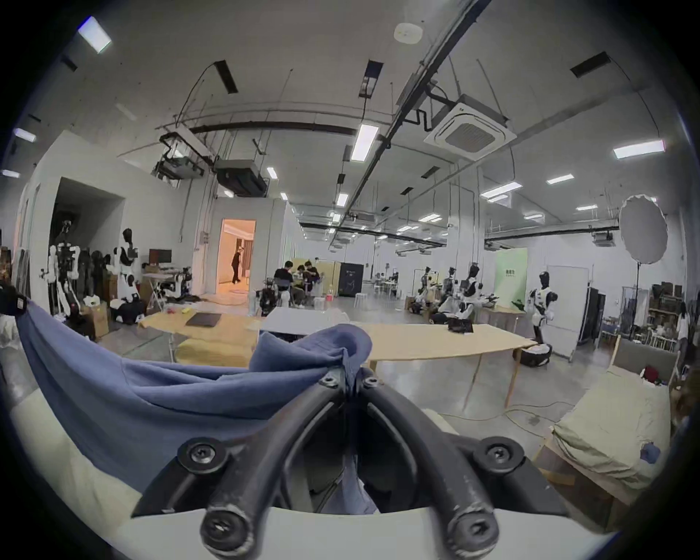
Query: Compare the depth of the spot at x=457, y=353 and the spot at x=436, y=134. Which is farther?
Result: the spot at x=436, y=134
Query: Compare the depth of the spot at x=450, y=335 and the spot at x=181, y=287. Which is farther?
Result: the spot at x=181, y=287
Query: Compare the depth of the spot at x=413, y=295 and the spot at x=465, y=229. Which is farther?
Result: the spot at x=413, y=295
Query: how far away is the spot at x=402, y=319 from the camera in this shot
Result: 17.9 ft
